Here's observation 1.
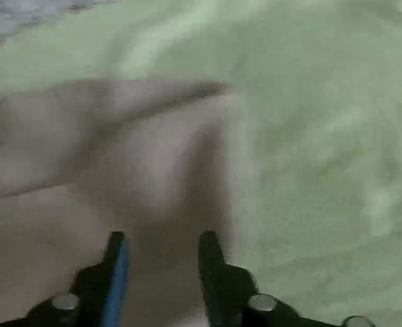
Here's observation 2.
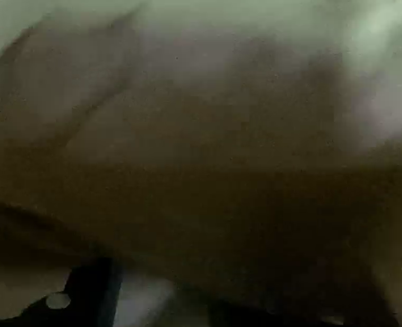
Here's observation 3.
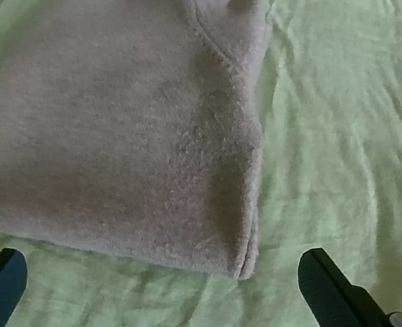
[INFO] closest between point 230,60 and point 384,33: Point 230,60
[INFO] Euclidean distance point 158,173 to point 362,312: 13.5 cm
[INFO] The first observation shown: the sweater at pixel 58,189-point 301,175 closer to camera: Point 301,175
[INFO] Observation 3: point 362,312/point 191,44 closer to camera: Point 362,312
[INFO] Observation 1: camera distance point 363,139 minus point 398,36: -3.5 cm
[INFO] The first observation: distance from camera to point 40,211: 21.5 cm
